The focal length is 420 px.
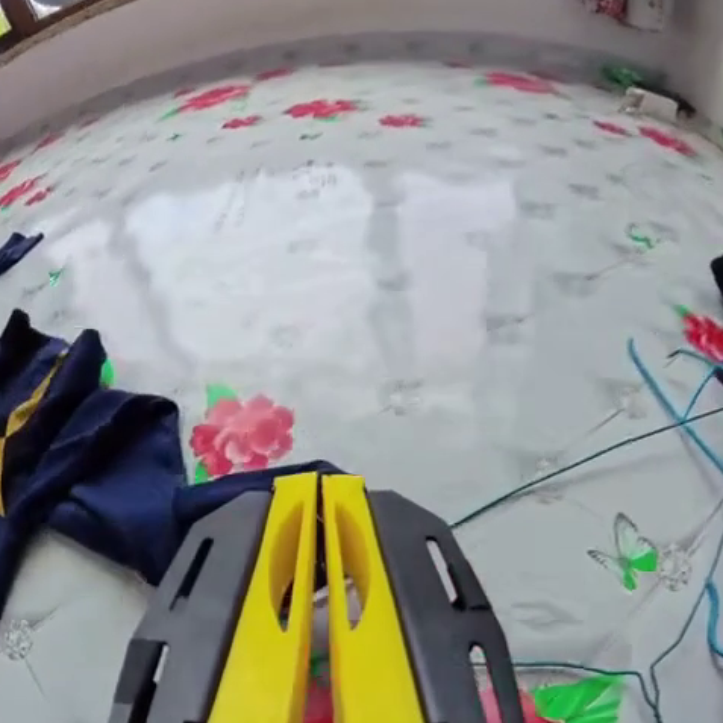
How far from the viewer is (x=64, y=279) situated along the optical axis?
463 millimetres

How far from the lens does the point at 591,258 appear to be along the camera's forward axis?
431mm

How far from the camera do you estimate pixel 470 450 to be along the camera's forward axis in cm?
28.0

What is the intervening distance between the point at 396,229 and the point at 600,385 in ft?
0.843

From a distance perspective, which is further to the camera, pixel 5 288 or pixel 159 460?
pixel 5 288

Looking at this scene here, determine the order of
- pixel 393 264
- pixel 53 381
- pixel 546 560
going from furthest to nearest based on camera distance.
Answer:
pixel 393 264 > pixel 53 381 > pixel 546 560

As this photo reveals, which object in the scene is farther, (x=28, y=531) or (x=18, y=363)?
(x=18, y=363)

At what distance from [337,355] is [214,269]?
18.7cm

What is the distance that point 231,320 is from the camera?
375mm

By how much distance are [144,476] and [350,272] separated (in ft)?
0.858

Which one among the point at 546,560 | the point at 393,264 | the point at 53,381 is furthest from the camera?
the point at 393,264

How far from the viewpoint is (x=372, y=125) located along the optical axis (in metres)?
0.694

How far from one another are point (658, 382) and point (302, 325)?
0.306m

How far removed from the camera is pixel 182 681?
50 millimetres

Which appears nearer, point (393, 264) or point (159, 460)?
point (159, 460)

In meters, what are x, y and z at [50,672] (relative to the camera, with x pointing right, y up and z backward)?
(-0.200, -0.188, -0.171)

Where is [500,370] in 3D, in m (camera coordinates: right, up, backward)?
(0.107, -0.003, -0.326)

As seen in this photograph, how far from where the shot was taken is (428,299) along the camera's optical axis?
382 mm

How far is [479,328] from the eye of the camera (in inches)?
14.06

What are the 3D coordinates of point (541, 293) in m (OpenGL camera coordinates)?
(0.167, 0.069, -0.388)

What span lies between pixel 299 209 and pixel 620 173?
0.499 m

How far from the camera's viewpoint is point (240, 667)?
2.14 inches

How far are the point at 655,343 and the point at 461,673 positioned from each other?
0.395m
